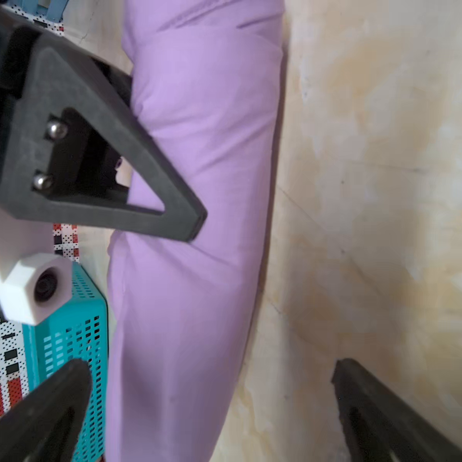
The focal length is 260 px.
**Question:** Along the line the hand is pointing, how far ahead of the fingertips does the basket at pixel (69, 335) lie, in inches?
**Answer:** 8.1 inches

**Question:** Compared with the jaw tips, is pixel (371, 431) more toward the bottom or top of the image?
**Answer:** Bottom

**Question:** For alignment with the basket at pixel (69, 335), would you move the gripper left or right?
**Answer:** Left

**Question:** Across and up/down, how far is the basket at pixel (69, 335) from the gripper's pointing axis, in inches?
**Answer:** 7.9 inches left / 8.3 inches down

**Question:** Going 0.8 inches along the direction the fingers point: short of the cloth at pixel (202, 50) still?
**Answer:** Yes

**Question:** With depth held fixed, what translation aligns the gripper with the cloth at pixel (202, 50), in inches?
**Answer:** 0.1 inches left / 3.9 inches up

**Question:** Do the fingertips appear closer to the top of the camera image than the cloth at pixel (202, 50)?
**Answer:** No

